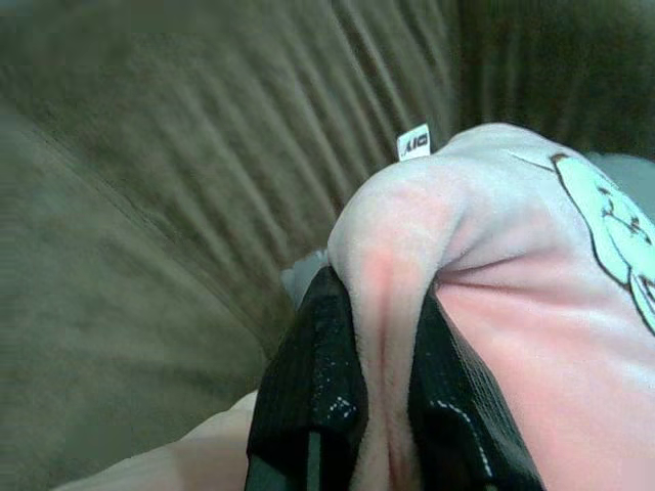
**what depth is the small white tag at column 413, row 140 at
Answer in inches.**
20.2 inches.

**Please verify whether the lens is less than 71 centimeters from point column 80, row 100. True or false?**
True.

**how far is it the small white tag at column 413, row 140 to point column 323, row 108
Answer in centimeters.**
12.8 centimeters.

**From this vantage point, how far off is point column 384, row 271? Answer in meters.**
0.072 meters.

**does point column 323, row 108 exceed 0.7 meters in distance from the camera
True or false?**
False.

